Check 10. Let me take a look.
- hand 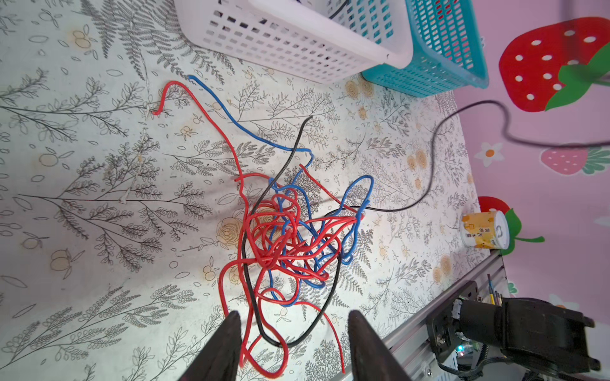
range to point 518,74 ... 514 millimeters.
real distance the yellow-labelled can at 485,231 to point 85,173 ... 616 millimeters.
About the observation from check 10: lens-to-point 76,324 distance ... 147 millimeters.
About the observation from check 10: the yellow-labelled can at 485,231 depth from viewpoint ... 435 millimeters.
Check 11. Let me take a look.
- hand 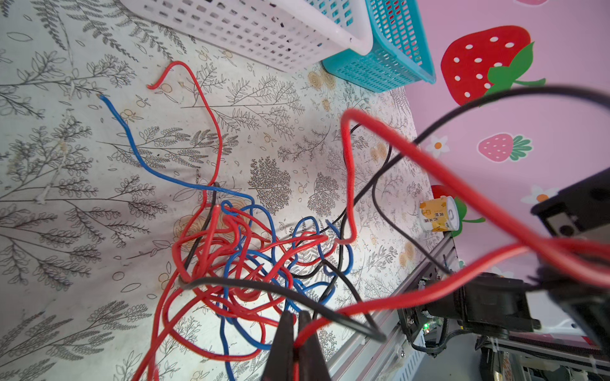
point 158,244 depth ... 167 millimeters.
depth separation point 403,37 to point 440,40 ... 144 millimeters.
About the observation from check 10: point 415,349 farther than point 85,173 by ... 175 millimeters.
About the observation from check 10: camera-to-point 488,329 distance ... 344 millimeters.
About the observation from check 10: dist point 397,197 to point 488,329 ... 243 millimeters.
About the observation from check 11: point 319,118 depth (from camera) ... 328 millimeters.
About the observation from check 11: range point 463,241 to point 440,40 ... 542 millimeters.
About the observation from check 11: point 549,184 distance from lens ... 488 millimeters.
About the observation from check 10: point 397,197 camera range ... 368 millimeters.
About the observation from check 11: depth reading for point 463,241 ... 630 millimeters.
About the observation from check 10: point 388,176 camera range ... 362 millimeters.
